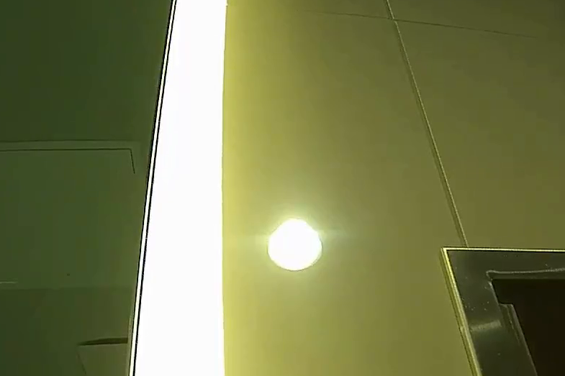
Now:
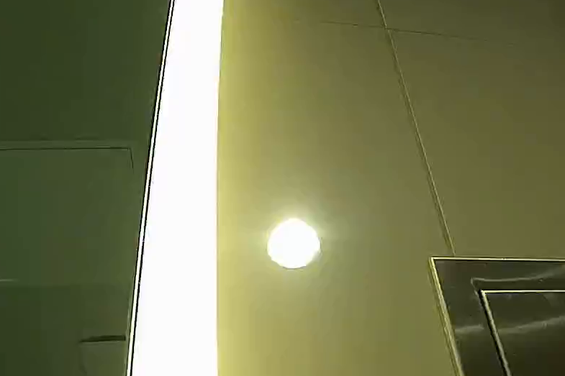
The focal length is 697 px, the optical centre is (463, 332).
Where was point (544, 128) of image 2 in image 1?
[555, 121]
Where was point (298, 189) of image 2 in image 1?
[303, 186]
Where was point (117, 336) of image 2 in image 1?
[119, 339]
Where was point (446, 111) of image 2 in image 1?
[455, 104]
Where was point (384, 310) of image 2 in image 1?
[396, 304]
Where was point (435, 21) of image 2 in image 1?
[443, 14]
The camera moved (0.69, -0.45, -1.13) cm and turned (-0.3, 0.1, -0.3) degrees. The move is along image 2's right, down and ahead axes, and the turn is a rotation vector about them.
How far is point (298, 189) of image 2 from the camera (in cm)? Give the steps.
Match in image 1: (303, 186)
Lens distortion: small
Corrected for the turn = (303, 186) rotated by (0.3, -0.1, 0.3) degrees = (302, 181)
Shift in y = 181 - 189 = -8 px, too small to triangulate
Estimated depth: about 43.6 cm
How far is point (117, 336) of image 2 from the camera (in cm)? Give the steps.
Match in image 1: (119, 339)
Lens distortion: too large to triangulate
Estimated depth: about 34.3 cm
